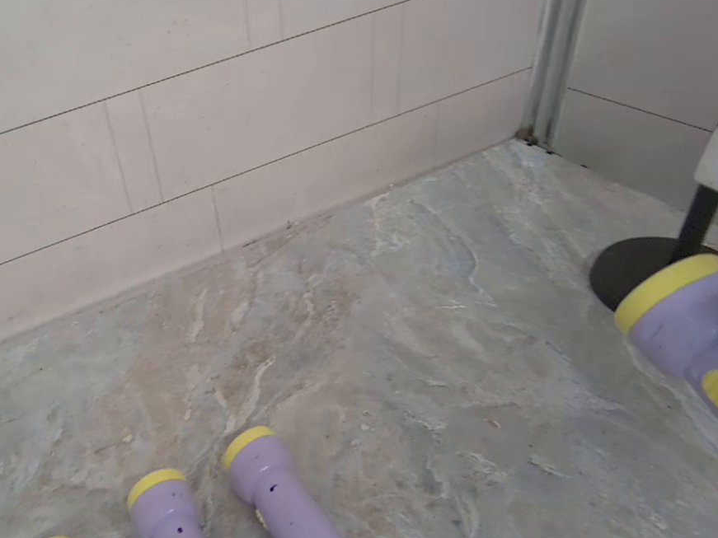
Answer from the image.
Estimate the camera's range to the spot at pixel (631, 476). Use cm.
43.4cm.

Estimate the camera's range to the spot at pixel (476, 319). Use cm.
54.0cm.

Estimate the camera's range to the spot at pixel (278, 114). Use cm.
60.2cm.

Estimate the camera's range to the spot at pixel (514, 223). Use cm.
65.0cm.

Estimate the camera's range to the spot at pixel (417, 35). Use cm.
66.1cm.

